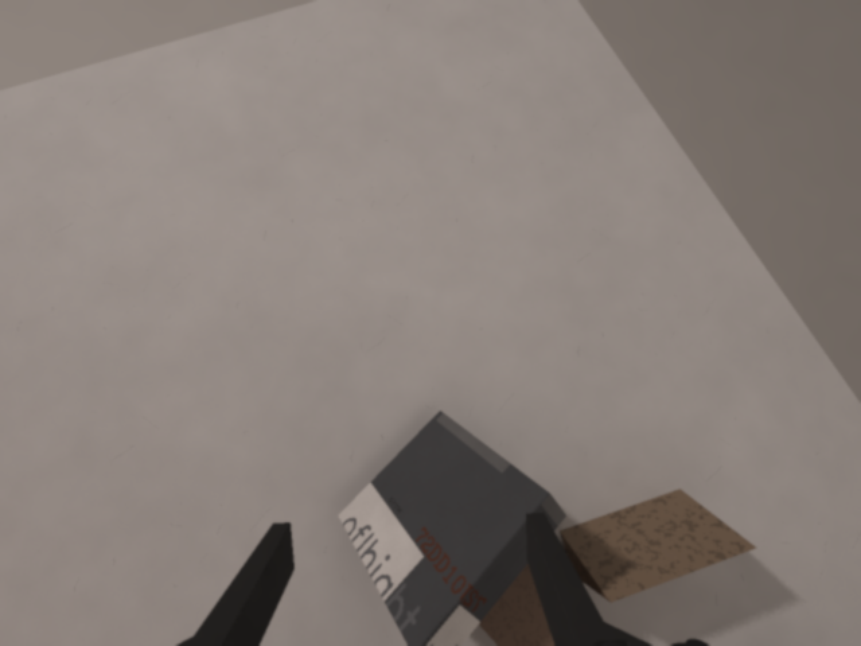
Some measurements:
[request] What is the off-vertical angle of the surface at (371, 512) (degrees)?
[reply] 39
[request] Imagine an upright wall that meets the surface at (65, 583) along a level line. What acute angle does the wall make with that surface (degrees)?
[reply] 90
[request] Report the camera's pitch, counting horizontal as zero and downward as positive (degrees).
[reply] 73
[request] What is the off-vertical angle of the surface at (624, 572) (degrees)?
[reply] 29
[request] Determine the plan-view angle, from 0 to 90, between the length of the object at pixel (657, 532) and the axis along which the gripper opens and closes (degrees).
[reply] 14
